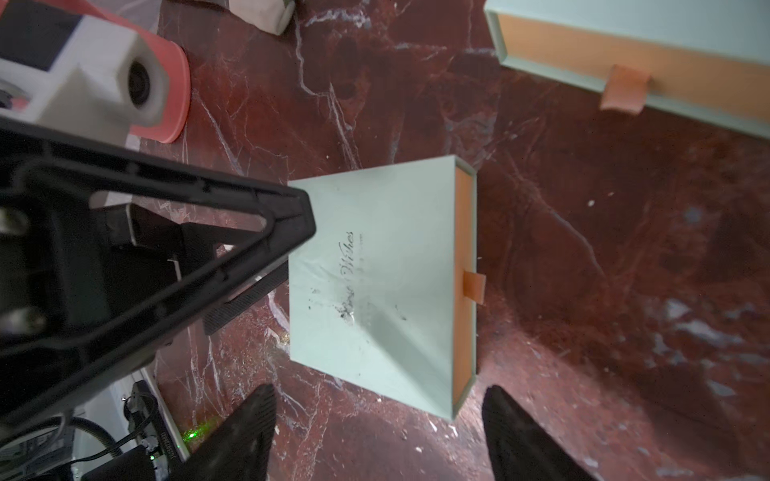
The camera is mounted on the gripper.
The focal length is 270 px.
Which direction, up or down in its own view, must the hand go to point right at the mint-green jewelry box sleeve located at (x=373, y=271)?
=> Up
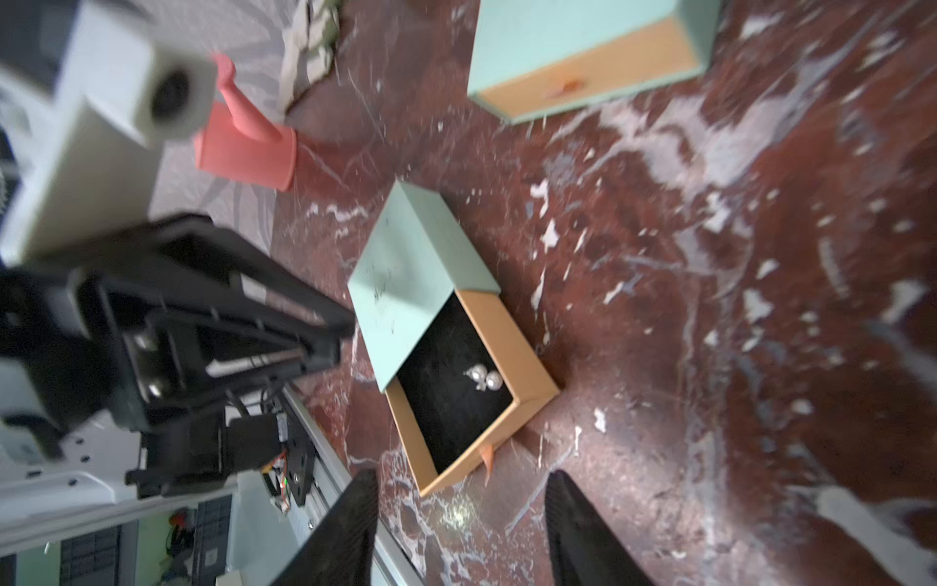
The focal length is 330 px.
Which direction, up or down in its own view, must the hand go to point right at the box located at (x=561, y=55)?
=> Up
